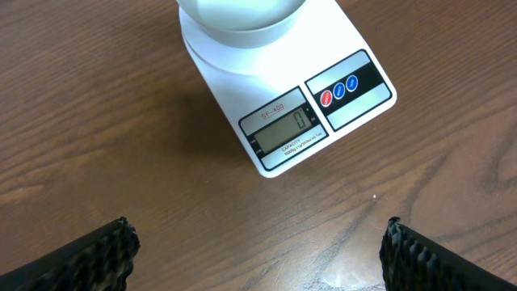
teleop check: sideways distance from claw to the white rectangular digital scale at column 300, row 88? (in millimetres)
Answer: right by 38
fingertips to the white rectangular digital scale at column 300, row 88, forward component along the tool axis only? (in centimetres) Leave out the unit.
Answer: 17.4
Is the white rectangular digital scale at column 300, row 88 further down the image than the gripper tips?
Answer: no
